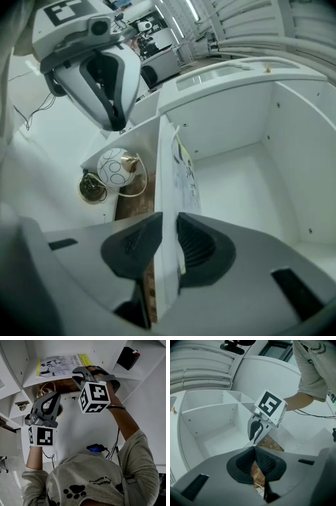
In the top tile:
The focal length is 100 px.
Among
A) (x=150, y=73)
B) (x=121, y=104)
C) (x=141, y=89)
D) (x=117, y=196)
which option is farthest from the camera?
(x=150, y=73)

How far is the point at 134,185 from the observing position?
599 mm

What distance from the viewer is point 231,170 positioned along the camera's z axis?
0.32 meters

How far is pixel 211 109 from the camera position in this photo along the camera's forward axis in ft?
0.73

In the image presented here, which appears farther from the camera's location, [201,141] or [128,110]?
[201,141]

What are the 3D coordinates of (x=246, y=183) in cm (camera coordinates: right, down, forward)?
(26.3, 5.4, 27.3)

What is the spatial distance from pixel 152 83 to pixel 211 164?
228.1cm

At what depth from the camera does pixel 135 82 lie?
3.21 inches

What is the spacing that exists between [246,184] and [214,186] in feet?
0.36

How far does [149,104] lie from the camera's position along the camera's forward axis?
0.45m

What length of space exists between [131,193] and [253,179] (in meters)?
0.60

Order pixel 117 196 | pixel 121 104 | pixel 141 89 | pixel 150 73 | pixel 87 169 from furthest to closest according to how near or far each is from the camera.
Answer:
pixel 150 73
pixel 141 89
pixel 117 196
pixel 87 169
pixel 121 104

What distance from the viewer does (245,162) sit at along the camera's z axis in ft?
1.00

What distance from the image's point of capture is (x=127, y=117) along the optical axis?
0.08 m

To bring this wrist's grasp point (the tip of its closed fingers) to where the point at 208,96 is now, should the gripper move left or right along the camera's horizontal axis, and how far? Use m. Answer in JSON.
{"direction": "right", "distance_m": 0.097}

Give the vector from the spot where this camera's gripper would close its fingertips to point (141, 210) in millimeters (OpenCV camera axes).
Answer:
(-140, 170, 375)

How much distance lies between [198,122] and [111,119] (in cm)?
24.5

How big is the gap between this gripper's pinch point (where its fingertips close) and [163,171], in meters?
0.05

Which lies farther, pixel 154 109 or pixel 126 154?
pixel 154 109

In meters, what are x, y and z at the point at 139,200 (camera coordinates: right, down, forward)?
(-0.157, 0.178, 0.521)

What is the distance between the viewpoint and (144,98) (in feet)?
1.43

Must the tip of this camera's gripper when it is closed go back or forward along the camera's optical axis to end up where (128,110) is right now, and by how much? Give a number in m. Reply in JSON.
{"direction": "back", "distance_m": 0.029}

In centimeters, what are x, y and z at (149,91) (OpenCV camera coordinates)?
(-33.9, -133.1, 143.1)

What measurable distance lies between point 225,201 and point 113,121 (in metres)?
0.35

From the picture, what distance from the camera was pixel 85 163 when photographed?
0.42 metres

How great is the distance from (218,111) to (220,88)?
0.06 meters
